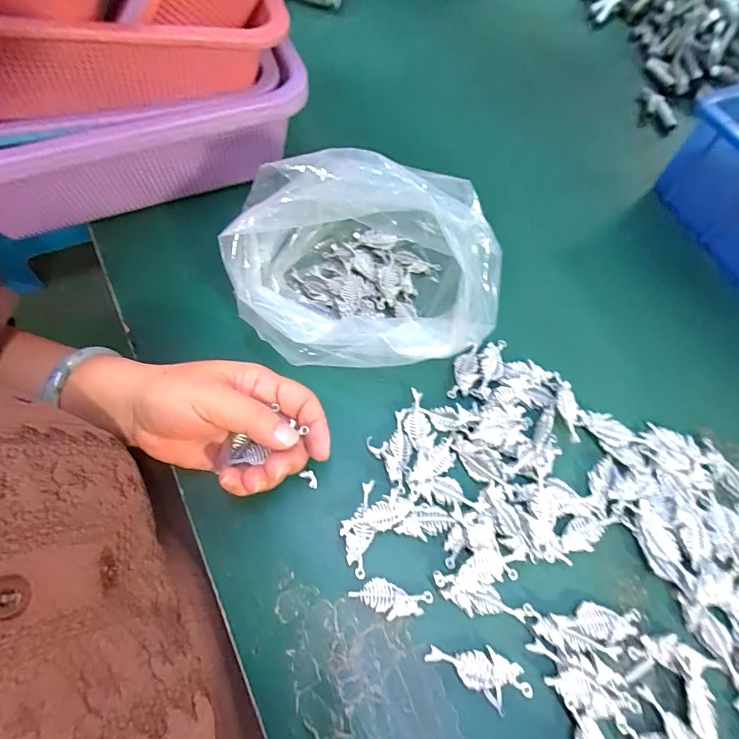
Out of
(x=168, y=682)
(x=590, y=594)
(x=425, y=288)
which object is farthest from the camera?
(x=425, y=288)

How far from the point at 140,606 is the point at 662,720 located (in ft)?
0.93

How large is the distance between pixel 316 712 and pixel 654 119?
649mm

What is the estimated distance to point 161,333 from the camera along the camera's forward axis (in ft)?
1.10

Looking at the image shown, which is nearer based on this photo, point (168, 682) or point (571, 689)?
point (168, 682)

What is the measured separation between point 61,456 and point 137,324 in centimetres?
16.4

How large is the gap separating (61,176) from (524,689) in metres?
0.44

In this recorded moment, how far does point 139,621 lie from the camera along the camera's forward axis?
0.615 ft

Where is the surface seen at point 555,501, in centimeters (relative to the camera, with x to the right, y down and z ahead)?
(12.0, 8.5, 27.5)

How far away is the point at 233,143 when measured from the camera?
1.091 feet

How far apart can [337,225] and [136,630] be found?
30.9 centimetres

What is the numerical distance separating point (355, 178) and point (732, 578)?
332mm

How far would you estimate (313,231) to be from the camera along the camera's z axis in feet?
1.11

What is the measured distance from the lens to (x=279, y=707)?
230mm

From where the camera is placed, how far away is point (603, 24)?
590 millimetres

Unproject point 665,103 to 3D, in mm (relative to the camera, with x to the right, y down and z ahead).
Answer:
(343, -310, 505)

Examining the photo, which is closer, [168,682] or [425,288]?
[168,682]

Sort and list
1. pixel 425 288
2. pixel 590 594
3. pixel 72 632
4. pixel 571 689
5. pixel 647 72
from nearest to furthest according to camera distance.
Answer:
pixel 72 632, pixel 571 689, pixel 590 594, pixel 425 288, pixel 647 72

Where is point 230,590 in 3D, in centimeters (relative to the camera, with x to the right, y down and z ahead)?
(-8.4, 13.3, 25.1)

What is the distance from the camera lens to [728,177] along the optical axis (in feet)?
1.22

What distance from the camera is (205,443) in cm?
26.3

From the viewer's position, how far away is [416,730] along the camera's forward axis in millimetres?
228

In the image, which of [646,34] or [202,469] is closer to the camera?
[202,469]
